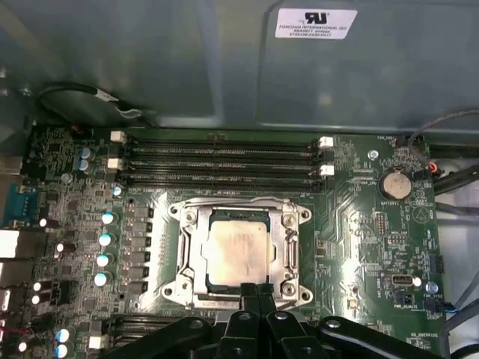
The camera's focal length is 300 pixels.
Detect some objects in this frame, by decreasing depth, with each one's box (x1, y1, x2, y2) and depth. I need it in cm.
black cable: [433, 174, 479, 195], 22.8 cm
black cable: [436, 202, 479, 216], 22.5 cm
black cable: [407, 109, 479, 165], 21.1 cm
green computer motherboard: [4, 126, 445, 358], 20.8 cm
black cable: [34, 82, 152, 127], 20.6 cm
silver CPU processor: [161, 197, 313, 310], 20.1 cm
black cable: [438, 298, 479, 359], 17.9 cm

